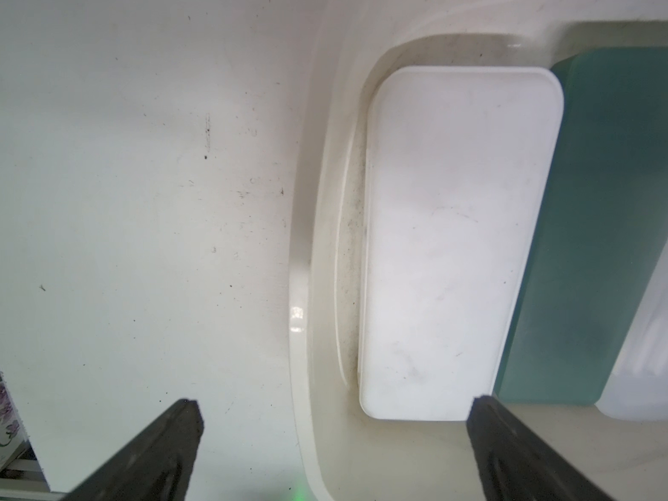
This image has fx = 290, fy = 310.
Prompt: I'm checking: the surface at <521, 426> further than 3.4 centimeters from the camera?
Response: yes

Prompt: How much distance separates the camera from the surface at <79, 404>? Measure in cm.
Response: 24.8 centimeters

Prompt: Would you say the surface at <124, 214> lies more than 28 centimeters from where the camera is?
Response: no

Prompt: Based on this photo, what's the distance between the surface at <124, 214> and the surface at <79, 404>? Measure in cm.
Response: 17.7 centimeters

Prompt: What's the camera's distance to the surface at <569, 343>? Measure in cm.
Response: 17.9 centimeters

